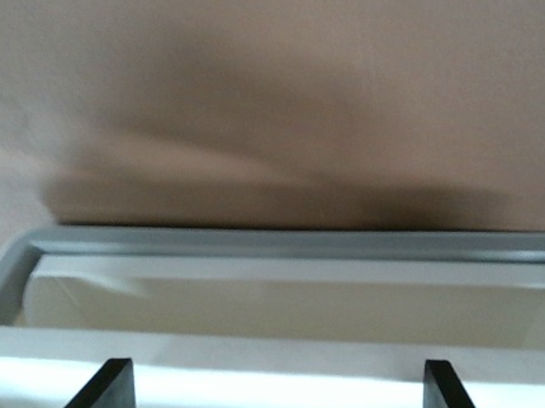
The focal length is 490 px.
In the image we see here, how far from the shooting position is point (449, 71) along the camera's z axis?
0.550ft

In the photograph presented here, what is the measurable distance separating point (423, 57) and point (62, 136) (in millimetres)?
157

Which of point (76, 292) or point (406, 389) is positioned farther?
point (76, 292)

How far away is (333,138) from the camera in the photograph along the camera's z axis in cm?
19.8

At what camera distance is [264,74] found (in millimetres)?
182

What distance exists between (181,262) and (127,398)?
0.323 feet

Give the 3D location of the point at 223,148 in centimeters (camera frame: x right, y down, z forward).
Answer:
(-2.1, -2.4, 21.3)

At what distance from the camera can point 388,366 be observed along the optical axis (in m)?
0.16

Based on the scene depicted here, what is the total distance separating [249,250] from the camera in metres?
0.24

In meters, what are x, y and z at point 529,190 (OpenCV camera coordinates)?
(0.109, -0.006, 0.200)

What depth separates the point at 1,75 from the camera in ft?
0.67

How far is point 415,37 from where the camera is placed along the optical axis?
0.528 ft

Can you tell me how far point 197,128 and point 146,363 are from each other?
3.68 inches

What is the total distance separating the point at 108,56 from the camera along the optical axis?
0.19 m

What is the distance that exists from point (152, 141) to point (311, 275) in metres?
0.09

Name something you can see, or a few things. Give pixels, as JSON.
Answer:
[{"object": "drawer", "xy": [292, 304]}]

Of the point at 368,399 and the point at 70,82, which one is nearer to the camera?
the point at 368,399

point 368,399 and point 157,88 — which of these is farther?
point 157,88
